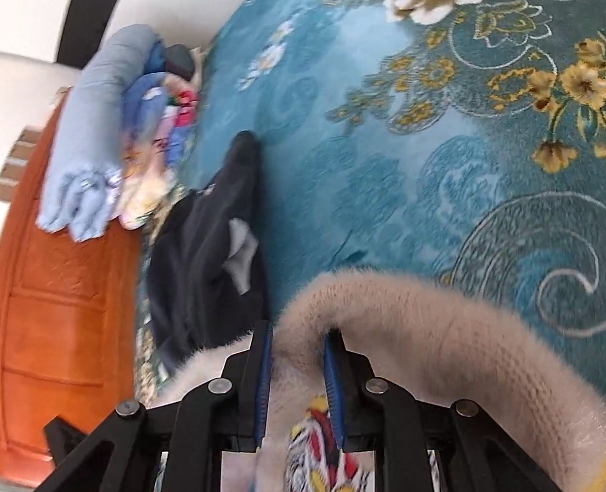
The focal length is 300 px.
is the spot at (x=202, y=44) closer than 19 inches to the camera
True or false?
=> false
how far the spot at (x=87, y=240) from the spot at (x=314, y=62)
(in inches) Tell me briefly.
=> The distance from the spot at (x=87, y=240) to the spot at (x=314, y=62) is 38.9 inches.
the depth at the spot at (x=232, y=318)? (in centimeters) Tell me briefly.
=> Along the camera's viewing axis, the spot at (x=232, y=318) is 30.1 centimeters out.
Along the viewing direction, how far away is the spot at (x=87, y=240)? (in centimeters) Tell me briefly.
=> Measured from the camera, the spot at (x=87, y=240) is 89.5 centimeters away.
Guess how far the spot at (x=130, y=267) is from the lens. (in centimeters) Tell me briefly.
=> The spot at (x=130, y=267) sits 98.2 centimeters from the camera.
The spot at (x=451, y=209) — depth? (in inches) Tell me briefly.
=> From the lens, the spot at (x=451, y=209) is about 7.9 inches away.
